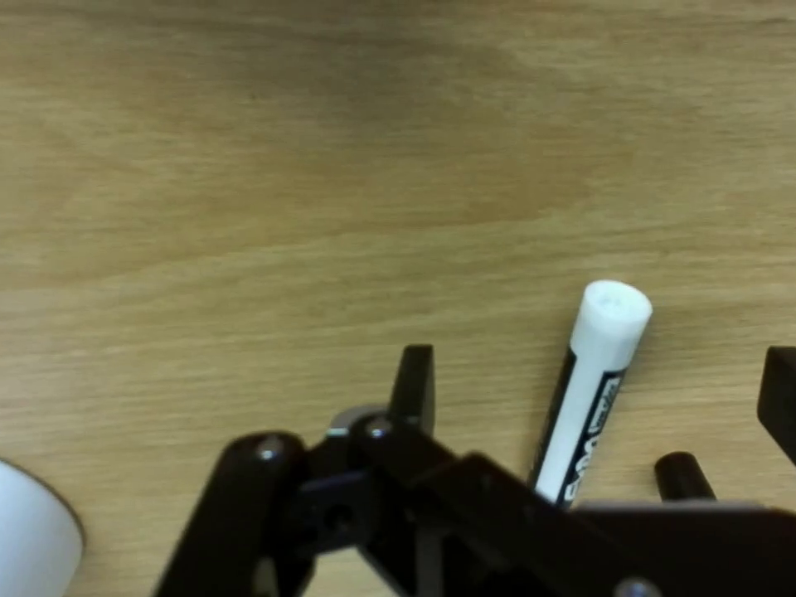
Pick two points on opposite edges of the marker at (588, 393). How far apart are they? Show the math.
Real size ≈ 1.7 cm
Edge pixels: (558, 381), (612, 403)
Apparent size = √((612 − 558)² + (403 − 381)²) = 58 px
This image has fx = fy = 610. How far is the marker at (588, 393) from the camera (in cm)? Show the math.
Distance = focal length × real size / apparent size = 610 × 1.7 / 58 = 17.9 cm
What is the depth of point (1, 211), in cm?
14.8
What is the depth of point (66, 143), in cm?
14.0
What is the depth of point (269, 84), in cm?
13.5
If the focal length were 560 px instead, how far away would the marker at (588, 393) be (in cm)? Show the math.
Distance = focal length × real size / apparent size = 560 × 1.7 / 58 = 16.4 cm
